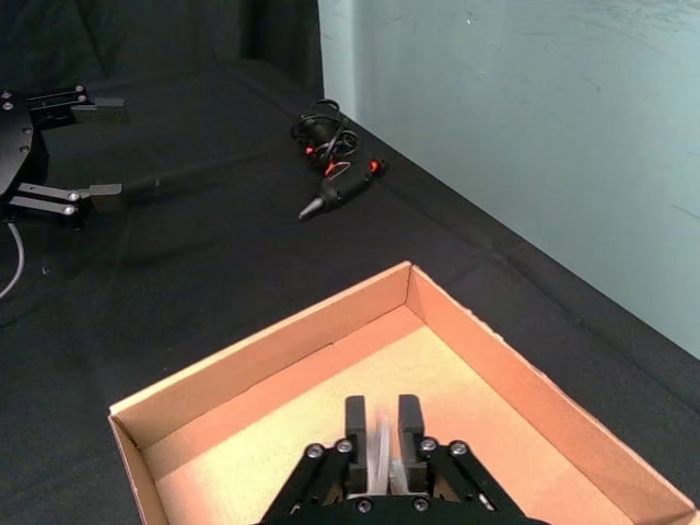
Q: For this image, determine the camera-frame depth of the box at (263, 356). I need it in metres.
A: 0.260 metres.
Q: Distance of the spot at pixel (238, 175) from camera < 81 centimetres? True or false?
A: True.
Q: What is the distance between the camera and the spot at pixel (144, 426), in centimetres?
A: 23.0 centimetres.
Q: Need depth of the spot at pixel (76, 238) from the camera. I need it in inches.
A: 14.7 inches.
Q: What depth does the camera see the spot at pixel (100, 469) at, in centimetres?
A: 23.2 centimetres.
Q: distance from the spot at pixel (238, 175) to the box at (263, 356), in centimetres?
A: 25.3 centimetres.
